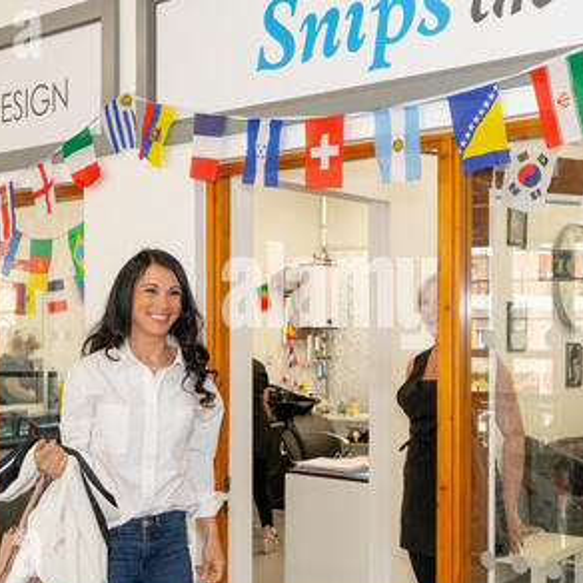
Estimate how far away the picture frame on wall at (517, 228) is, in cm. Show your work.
Edge pixels: (517, 210), (516, 247)
Real size ≈ 10.5 cm
Size in pixels = √((517 − 516)² + (247 − 210)²) = 37 px
Focal length ≈ 910 px
Depth = focal length × real size / size in pixels = 910 × 10.5 / 37 = 258.2 cm
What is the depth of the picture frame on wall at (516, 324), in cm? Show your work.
Edge pixels: (514, 302), (514, 352)
Real size ≈ 14.0 cm
Size in pixels = 352 − 302 = 50 px
Depth = focal length × real size / size in pixels = 910 × 14.0 / 50 = 254.8 cm
